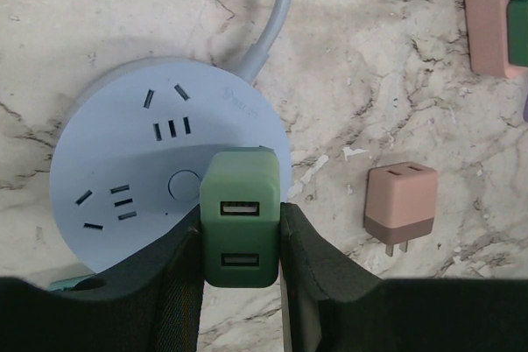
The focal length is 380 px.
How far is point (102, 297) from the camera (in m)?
0.03
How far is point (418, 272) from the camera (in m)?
0.30
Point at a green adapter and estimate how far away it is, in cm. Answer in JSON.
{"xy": [239, 187], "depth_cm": 11.9}
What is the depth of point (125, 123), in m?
0.15
